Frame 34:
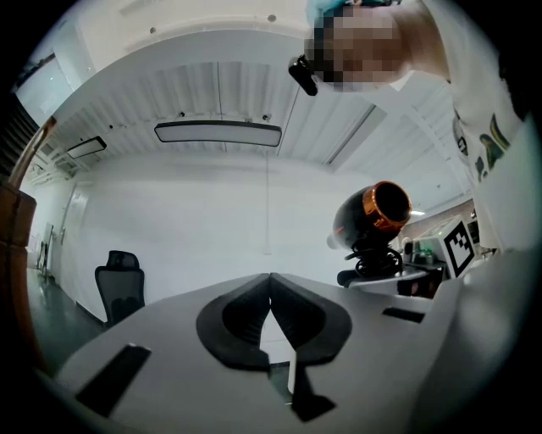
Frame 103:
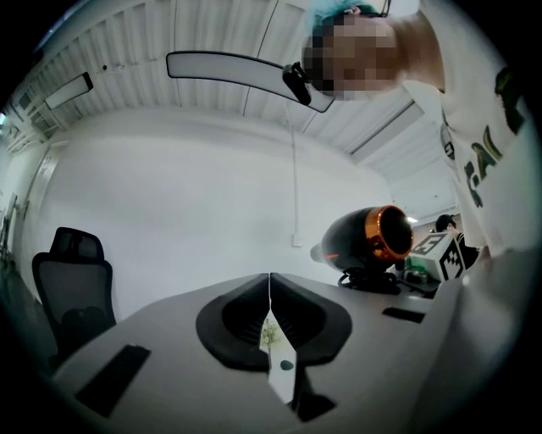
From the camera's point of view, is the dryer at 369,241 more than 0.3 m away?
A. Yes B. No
B
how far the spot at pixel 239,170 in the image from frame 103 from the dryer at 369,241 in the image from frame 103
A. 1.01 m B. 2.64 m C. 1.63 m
A
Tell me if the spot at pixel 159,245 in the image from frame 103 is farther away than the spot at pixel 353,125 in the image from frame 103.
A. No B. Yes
A
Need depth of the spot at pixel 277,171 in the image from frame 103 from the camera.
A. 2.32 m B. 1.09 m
B
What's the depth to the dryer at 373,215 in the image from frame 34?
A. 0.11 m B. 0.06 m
A
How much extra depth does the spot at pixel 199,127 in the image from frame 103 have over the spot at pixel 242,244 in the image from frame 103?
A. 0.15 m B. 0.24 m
A
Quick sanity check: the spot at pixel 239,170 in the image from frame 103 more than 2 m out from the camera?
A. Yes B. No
B
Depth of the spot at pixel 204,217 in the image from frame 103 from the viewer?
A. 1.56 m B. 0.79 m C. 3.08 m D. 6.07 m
B
